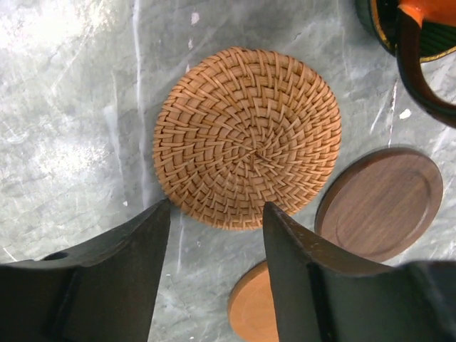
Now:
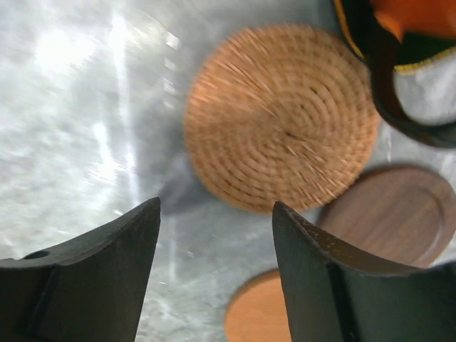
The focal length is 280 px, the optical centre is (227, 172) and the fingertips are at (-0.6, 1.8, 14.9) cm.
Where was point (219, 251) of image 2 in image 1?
[228, 239]
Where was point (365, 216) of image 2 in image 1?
[364, 200]
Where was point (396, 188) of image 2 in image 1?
[393, 172]
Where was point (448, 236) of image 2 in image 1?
[432, 214]
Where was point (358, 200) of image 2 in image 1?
[359, 184]
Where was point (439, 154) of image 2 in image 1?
[431, 139]
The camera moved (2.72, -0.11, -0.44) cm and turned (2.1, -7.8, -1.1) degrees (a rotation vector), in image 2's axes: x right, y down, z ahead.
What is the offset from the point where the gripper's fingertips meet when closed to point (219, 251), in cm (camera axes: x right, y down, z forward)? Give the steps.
In image 1: (228, 239)
Lens distortion: small
With the camera's turn undone = (228, 239) rotated by (-2.1, 7.8, 1.1) degrees = (265, 251)
Parallax in x = 265 - 219 = 46 px
Pixels from centre = 265 - 227 = 38 px
Depth = (focal length · move right - pixels from centre · move ahead) / parallax = (280 · 2.72 - 38 · (-0.44)) / 46 = (761.6 - (-16.72)) / 46 = 778.32 / 46 = 16.9 cm
Right of the camera = (x - centre x) · depth / focal length = (219 - 227) · 16.9 / 280 = -0.5 cm
Down from the camera = (y - centre y) · depth / focal length = (251 - 172) · 16.9 / 280 = 4.8 cm
From the fingertips = (right, down, depth) - fingertips = (-0.5, 4.8, 16.9) - (-0.6, 1.8, 14.9) = (0.1, 3.0, 2.0) cm
Would closing now pinch that exact spot? no
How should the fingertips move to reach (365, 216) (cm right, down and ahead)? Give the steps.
In image 1: (364, 200)
Lens distortion: small
With the camera's turn undone = (364, 200) rotated by (-2.1, 7.8, 1.1) degrees = (415, 216)
Parallax in x = 415 - 365 = 50 px
Pixels from centre = 415 - 227 = 188 px
Depth = (focal length · move right - pixels from centre · move ahead) / parallax = (280 · 2.72 - 188 · (-0.44)) / 50 = (761.6 - (-82.72)) / 50 = 844.32 / 50 = 16.9 cm
Right of the camera ≈ 8.5 cm
Down from the camera ≈ 2.7 cm
From the fingertips = (right, down, depth) - fingertips = (8.5, 2.7, 16.9) - (-0.6, 1.8, 14.9) = (9.1, 0.9, 2.0) cm
Would closing now pinch that exact spot? no
